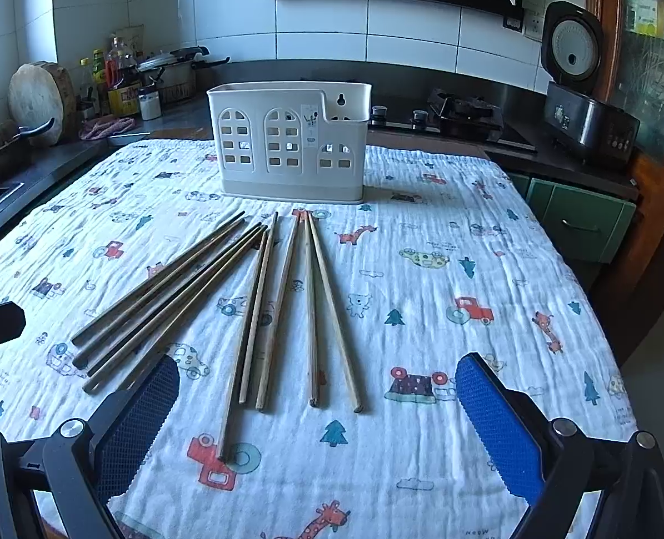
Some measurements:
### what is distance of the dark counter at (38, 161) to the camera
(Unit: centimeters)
66.1 cm

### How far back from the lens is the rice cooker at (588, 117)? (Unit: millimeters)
671 mm

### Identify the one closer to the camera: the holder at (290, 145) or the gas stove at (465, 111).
the holder

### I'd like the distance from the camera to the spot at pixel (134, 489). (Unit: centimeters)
14.8 cm

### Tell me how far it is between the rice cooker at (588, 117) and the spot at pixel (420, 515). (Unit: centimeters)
99.9 cm

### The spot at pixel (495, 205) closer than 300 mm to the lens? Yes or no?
no

